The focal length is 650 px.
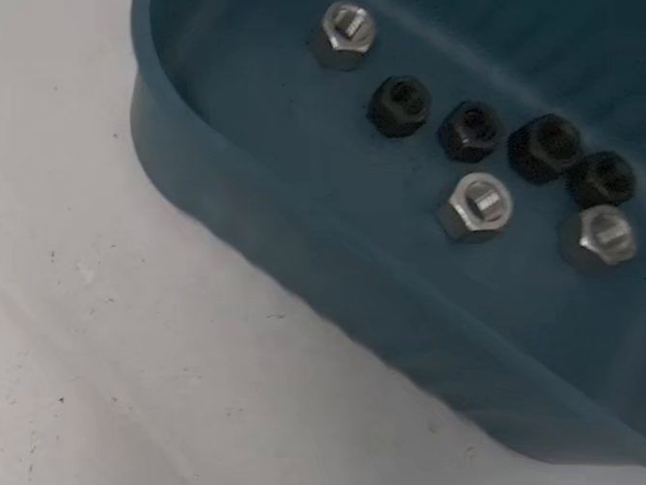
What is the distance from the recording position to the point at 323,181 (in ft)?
0.97

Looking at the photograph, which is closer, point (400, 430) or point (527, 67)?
point (400, 430)

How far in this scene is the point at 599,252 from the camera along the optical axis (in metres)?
0.33

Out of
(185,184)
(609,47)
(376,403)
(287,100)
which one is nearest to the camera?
(185,184)

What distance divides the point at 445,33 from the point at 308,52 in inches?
2.56

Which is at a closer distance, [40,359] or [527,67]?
[40,359]

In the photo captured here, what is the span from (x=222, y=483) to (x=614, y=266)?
19.2 cm

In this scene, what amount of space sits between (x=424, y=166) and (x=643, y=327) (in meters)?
0.11

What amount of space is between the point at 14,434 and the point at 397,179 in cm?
19.1

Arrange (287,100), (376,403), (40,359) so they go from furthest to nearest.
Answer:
(287,100)
(376,403)
(40,359)

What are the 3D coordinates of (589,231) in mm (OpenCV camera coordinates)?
(100, -1, 328)

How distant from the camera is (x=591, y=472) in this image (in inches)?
11.77

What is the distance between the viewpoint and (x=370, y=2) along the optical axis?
1.121ft

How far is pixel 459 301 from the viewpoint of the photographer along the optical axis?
30.2cm

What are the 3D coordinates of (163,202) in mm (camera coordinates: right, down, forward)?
(-63, -16, 262)

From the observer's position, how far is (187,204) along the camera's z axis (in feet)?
0.83

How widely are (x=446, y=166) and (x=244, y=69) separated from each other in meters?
0.10

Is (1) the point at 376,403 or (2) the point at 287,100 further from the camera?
(2) the point at 287,100

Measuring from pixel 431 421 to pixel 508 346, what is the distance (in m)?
0.06

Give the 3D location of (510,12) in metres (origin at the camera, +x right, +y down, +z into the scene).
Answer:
(0.070, -0.088, 0.338)

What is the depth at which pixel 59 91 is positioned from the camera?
26.0 centimetres

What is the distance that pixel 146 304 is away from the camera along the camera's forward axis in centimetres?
24.3

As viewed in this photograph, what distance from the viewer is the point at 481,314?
30.3cm
